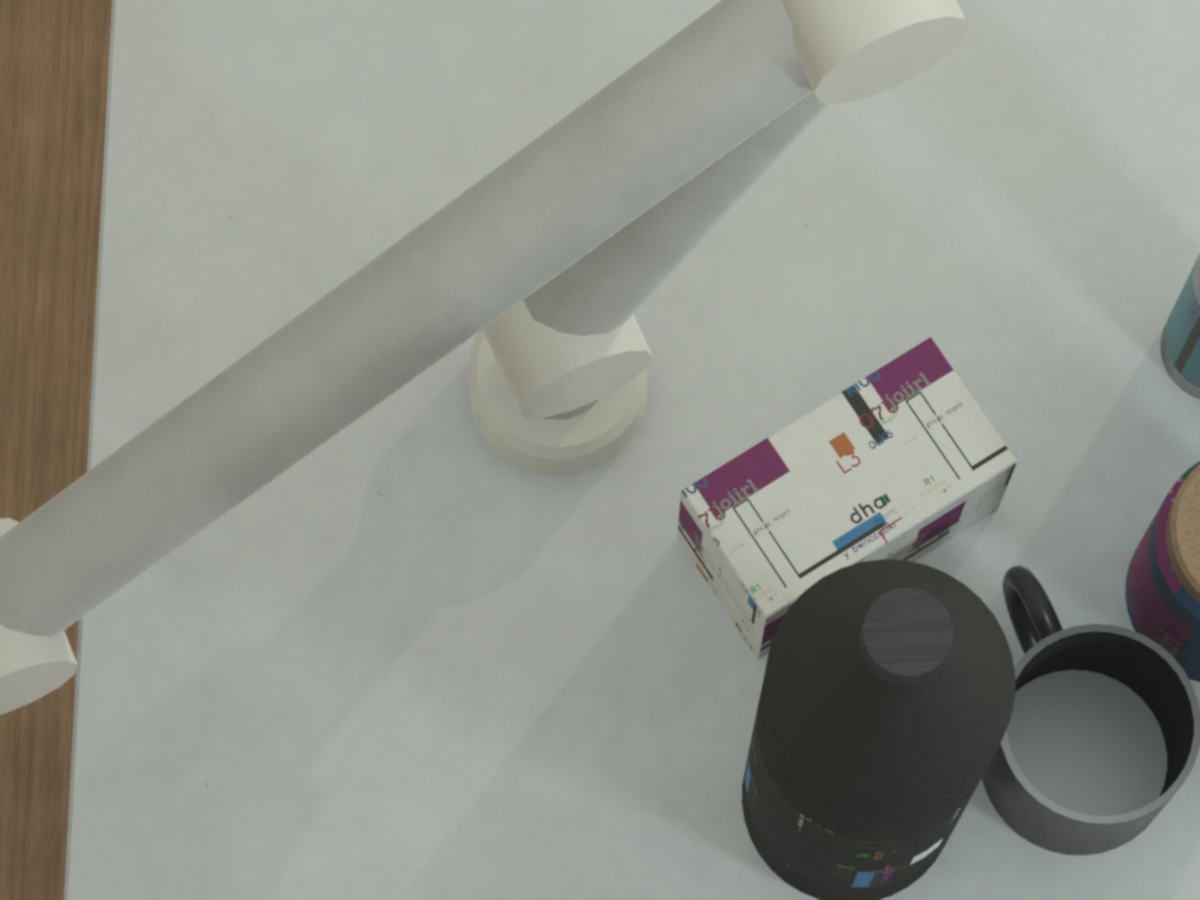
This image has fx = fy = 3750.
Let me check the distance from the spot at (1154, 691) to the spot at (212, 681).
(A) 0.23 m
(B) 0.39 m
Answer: B
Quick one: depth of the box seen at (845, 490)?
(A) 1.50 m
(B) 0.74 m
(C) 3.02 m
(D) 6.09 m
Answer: A
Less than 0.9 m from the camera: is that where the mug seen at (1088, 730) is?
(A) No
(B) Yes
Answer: A
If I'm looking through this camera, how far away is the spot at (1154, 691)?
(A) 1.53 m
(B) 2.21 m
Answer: A
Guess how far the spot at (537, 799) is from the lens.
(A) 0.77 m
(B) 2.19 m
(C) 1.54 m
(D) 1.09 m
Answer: C
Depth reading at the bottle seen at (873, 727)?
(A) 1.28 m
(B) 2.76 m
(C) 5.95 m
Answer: A
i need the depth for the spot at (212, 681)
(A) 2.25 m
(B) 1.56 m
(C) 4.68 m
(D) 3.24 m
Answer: B
